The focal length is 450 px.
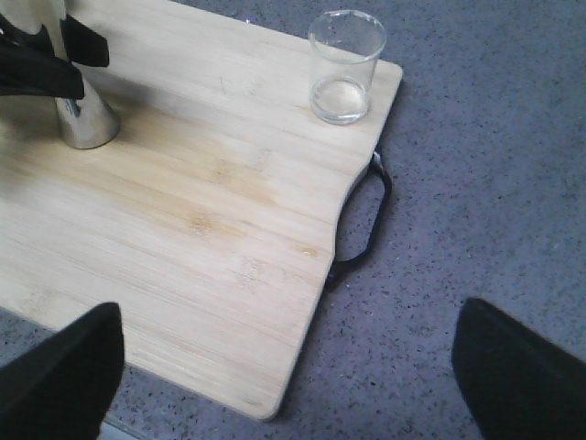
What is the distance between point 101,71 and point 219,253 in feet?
0.598

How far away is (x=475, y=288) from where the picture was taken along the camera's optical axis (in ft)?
0.925

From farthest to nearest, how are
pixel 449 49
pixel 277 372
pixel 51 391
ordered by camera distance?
pixel 449 49 → pixel 277 372 → pixel 51 391

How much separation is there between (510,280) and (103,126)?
0.932 feet

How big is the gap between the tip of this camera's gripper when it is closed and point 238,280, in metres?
0.149

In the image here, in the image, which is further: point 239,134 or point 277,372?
point 239,134

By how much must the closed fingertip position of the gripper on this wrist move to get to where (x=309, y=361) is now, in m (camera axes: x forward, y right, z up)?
(0.139, 0.007, -0.054)

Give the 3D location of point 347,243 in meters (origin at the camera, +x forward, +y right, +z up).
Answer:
(0.295, 0.033, -0.022)

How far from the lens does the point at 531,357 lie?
8.7 centimetres

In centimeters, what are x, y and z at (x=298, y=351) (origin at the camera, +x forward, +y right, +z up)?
(24.2, 0.1, -7.6)

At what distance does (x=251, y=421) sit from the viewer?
23.8 cm

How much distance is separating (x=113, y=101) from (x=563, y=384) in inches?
12.94

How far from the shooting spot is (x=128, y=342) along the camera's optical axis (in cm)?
23.9

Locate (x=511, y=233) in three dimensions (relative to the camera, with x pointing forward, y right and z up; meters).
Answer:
(0.303, 0.144, -0.015)

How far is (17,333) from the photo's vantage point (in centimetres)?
26.0

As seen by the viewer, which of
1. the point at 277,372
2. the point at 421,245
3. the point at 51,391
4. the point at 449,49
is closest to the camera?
the point at 51,391

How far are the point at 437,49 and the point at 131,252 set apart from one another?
305 millimetres

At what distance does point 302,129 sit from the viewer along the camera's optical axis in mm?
322

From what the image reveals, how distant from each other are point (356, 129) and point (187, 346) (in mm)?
186

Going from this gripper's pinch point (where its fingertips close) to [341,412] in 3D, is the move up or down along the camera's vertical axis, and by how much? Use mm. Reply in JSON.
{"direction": "down", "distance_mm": 76}

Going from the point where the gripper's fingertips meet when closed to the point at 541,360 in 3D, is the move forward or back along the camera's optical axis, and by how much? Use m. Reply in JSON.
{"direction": "back", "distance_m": 0.032}

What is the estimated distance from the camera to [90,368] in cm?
9.7

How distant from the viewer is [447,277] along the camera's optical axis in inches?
11.21

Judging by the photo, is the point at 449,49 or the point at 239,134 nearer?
the point at 239,134

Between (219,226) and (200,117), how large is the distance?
0.092 m

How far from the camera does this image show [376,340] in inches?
10.34

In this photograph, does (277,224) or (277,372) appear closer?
(277,372)
